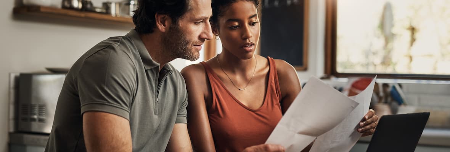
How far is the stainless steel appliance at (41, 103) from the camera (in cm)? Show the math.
Edges: (41, 73), (41, 133)
Actual size: about 32.7 cm
Size in the image = 133 - 73 = 60 px
Focal length: about 460 px
Depth = focal length * actual size / size in the image = 460 * 32.7 / 60 = 250.7 cm
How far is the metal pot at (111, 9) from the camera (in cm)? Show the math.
Edges: (102, 7), (119, 7)
Actual size: about 10.9 cm
Size in the image = 119 - 102 = 17 px
Depth = focal length * actual size / size in the image = 460 * 10.9 / 17 = 294.9 cm
